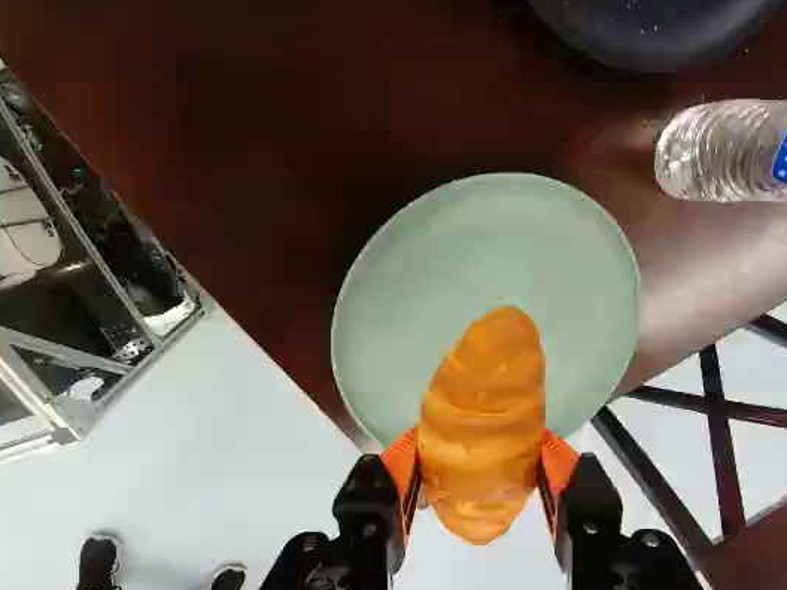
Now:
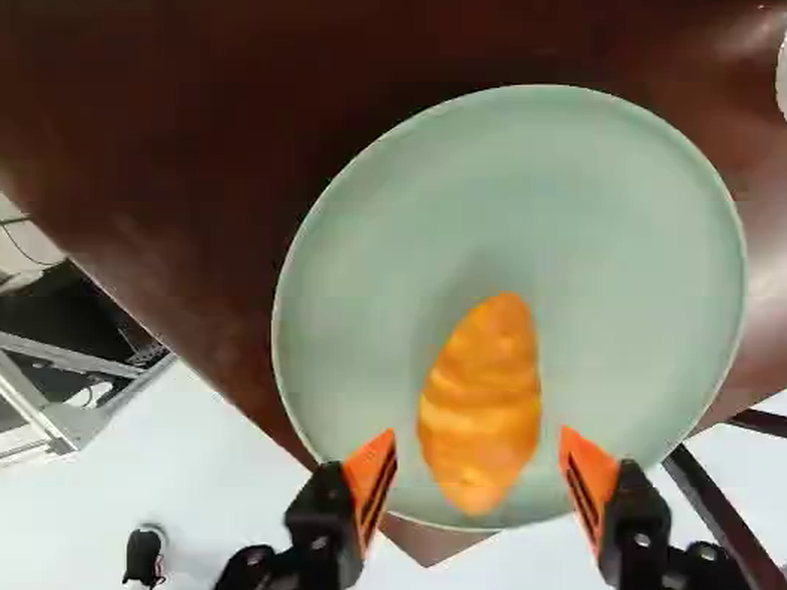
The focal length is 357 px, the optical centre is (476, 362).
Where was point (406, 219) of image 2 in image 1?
[423, 248]
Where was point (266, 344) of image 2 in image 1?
[317, 331]
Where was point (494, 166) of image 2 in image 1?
[480, 216]
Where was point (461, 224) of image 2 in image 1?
[458, 251]
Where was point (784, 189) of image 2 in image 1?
[663, 231]
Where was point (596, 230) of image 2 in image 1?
[544, 256]
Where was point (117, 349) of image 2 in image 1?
[102, 348]
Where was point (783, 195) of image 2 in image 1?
[662, 234]
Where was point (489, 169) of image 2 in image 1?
[477, 217]
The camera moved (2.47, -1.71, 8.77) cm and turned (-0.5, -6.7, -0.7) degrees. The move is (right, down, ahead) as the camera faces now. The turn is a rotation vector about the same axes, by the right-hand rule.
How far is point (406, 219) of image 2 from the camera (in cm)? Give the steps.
Same point in image 1: (423, 248)
Lens distortion: small
With the camera's turn undone = (423, 248) rotated by (0.5, 6.7, 0.7) degrees = (466, 245)
Disparity in x = 466 - 406 = 60 px
Pixels from centre = 466 - 476 = -10 px
Depth = (focal length * move right - pixels from centre * move ahead) / disparity = (357 * 2.47 - (-10) * 8.77) / 60 = (881.79 - (-87.7)) / 60 = 969.49 / 60 = 16.2 cm
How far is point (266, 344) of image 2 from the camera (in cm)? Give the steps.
Same point in image 1: (317, 331)
Lens distortion: small
With the camera's turn undone = (317, 331) rotated by (0.5, 6.7, 0.7) degrees = (365, 328)
Disparity in x = 365 - 266 = 99 px
Pixels from centre = 365 - 476 = -111 px
Depth = (focal length * move right - pixels from centre * move ahead) / disparity = (357 * 2.47 - (-111) * 8.77) / 99 = (881.79 - (-973.47)) / 99 = 1855.26 / 99 = 18.7 cm
